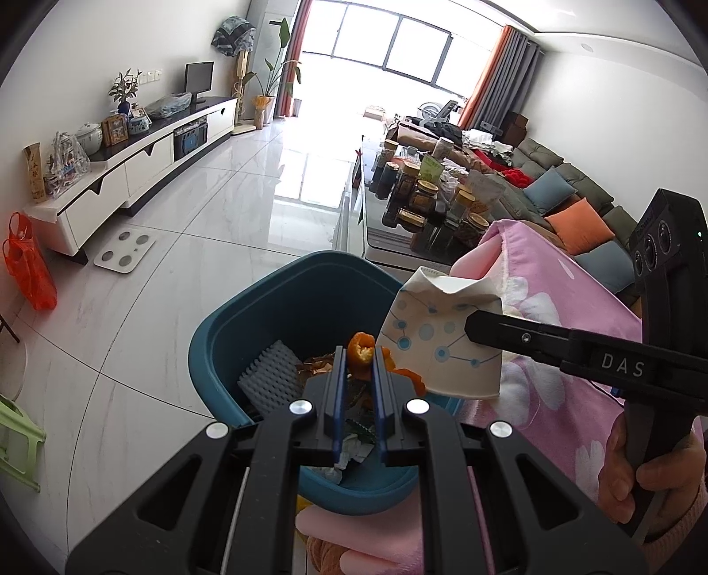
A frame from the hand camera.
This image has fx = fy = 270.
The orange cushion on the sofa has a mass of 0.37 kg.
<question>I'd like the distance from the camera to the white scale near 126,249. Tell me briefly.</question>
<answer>Roughly 91.8 centimeters from the viewpoint.</answer>
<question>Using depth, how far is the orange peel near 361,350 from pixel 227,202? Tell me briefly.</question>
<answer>Somewhere around 152.2 centimeters.</answer>
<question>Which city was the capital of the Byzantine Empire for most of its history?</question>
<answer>Constantinople</answer>
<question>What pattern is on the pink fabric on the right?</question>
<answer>Large white flowers</answer>
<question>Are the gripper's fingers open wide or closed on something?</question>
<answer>Closed on something</answer>
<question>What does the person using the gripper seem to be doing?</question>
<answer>Putting orange peel in a bin</answer>
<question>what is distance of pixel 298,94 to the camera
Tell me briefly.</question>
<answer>Around 301.0 centimeters.</answer>
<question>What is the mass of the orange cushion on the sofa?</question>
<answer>0.37 kg</answer>
